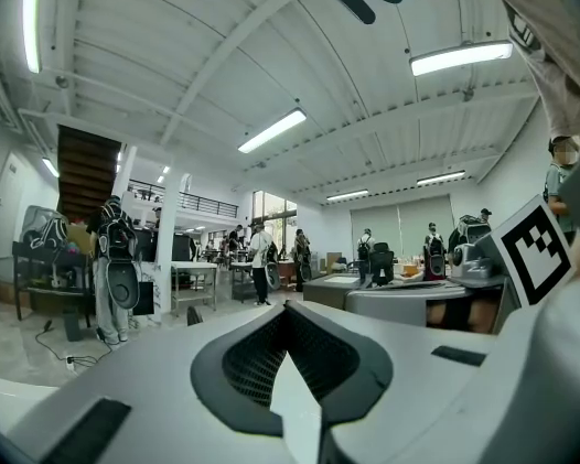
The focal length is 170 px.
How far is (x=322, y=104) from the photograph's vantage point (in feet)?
5.85

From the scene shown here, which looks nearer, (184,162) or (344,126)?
(344,126)

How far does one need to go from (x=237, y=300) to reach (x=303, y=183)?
3.26 m

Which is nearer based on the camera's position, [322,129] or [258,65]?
[258,65]

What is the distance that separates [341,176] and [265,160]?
1943 millimetres

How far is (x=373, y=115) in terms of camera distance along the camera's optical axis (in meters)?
1.88

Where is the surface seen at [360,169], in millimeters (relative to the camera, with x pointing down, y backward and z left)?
(-1422, -3477, -1609)

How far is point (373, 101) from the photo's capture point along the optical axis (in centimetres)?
165.6

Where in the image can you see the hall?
(111, 267)

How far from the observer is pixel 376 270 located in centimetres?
320.8

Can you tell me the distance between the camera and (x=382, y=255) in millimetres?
3146

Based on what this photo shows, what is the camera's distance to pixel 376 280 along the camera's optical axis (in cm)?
321.9

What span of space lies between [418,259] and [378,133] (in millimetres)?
3801

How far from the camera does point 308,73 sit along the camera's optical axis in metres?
1.34

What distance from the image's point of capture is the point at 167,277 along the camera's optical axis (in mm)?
2225

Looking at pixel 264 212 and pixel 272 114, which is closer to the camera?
pixel 272 114

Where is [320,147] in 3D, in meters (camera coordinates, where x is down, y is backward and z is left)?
(-1.360, -2.445, -0.491)

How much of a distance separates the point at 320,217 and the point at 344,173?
162.7 centimetres
